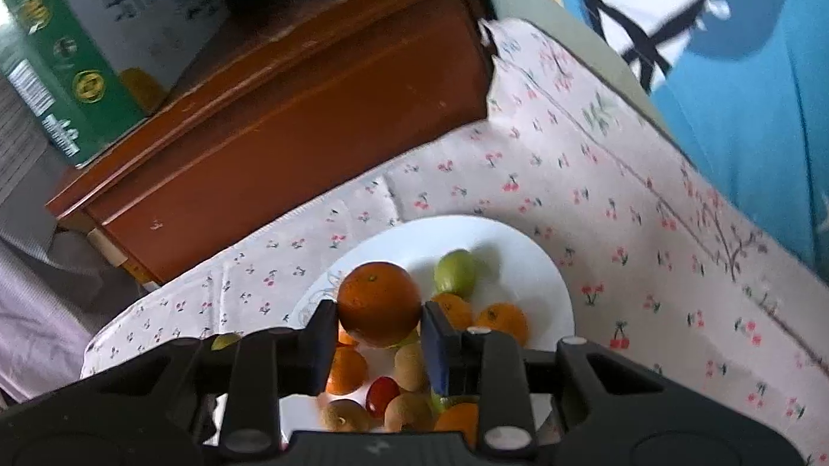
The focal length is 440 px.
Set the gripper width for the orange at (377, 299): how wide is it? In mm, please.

25mm

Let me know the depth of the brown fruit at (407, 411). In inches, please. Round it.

9in

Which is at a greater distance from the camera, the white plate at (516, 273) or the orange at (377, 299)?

the white plate

